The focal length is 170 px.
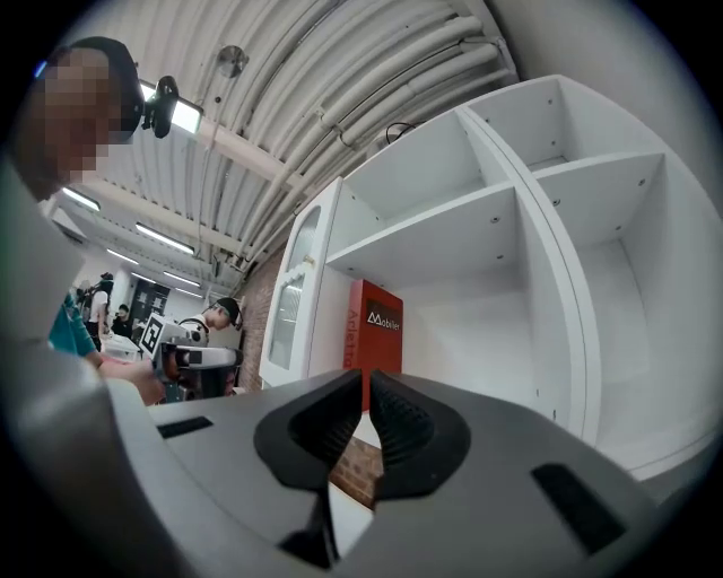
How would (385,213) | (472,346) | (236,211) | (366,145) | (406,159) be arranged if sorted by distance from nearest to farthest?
(472,346)
(406,159)
(385,213)
(366,145)
(236,211)

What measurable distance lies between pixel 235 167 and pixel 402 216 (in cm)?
205.7

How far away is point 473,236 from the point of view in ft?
0.839

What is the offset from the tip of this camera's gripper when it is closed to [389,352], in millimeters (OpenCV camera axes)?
(64, 93, 257)

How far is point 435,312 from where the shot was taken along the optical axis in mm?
419

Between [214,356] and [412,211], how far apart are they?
650mm

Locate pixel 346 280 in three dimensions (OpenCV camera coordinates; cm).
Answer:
(-4.5, -1.7, 43.8)

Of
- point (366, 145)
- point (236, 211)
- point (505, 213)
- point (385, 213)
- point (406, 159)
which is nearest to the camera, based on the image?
point (505, 213)

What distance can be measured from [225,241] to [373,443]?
379.3 centimetres

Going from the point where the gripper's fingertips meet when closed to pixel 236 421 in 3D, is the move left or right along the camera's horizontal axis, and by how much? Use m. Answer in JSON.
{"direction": "left", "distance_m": 0.035}

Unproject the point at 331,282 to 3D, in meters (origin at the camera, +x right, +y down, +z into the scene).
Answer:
(-0.077, -0.010, 0.403)

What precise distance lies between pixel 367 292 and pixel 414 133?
427 mm

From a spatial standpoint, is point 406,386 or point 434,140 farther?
point 434,140

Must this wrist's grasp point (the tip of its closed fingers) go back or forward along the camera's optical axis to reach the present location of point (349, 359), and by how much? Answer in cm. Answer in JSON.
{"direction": "forward", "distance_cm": 18.8}

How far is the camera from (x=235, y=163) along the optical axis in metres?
1.342

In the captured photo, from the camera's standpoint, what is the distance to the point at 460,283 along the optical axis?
1.293 feet

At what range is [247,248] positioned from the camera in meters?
2.492

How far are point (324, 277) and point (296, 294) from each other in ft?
0.364

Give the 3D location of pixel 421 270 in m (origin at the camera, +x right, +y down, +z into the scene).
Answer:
(0.137, -0.039, 0.389)

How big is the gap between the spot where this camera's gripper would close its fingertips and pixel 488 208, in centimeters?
26.2

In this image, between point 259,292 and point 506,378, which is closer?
point 506,378

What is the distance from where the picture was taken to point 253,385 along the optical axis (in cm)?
142.8

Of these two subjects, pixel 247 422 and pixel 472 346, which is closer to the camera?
pixel 247 422

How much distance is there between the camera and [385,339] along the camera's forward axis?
36.1cm

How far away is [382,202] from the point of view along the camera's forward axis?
1.885 feet

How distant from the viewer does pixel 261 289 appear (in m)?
2.190

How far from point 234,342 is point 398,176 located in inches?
106.50
